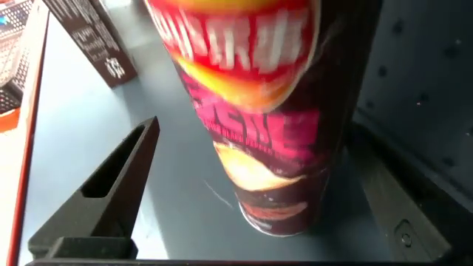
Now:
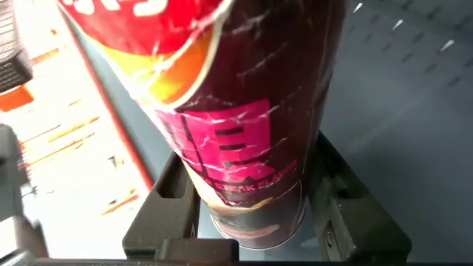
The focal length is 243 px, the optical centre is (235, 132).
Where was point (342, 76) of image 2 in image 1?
hidden
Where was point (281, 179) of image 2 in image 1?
on the gripper
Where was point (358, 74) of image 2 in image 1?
hidden
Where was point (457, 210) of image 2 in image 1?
out of view
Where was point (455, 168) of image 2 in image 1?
out of view
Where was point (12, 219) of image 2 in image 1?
out of view
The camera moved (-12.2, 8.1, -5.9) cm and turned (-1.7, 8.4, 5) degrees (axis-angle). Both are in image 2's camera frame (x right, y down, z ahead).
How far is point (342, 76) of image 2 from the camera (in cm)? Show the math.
In image 1: hidden, so can't triangulate
Estimated depth ≈ 29.6 cm
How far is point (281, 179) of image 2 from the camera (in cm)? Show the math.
In image 1: it moves with the camera, so can't triangulate
Estimated depth ≈ 8.3 cm
